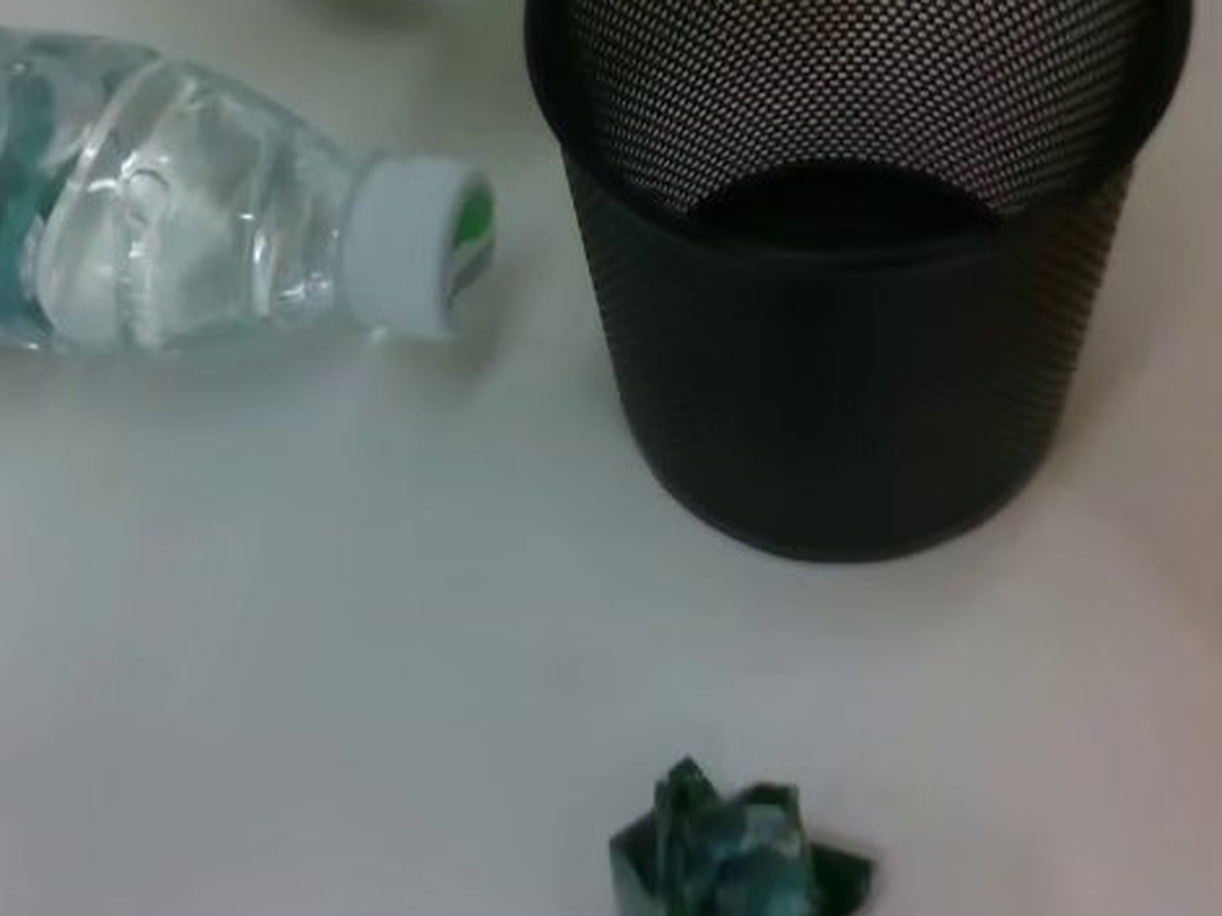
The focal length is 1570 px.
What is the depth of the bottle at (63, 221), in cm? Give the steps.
Real span ≈ 5.8 cm
Edges: (48, 352), (86, 38)
Apparent span = √((86 - 48)² + (352 - 38)²) = 316 px
Depth = focal length · real span / apparent span = 1570 · 5.8 / 316 = 28.8 cm
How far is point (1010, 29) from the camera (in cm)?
23.9
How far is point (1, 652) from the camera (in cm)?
28.9
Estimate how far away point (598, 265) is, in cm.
22.7
